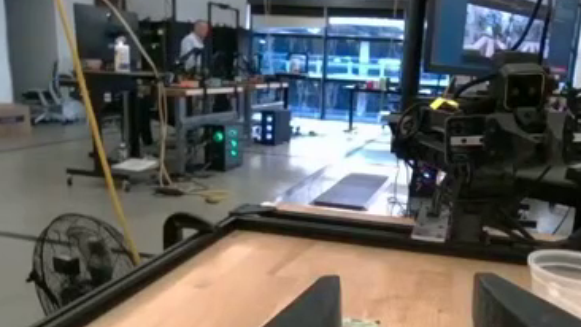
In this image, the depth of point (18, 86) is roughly 6.03 m.
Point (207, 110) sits 4.93 m from the camera.
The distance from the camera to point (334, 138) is 5.16 m.
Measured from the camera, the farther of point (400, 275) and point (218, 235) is point (218, 235).
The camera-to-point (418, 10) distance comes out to 1.30 m.
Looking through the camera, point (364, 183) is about 4.29 m away.
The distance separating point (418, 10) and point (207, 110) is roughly 3.78 m.
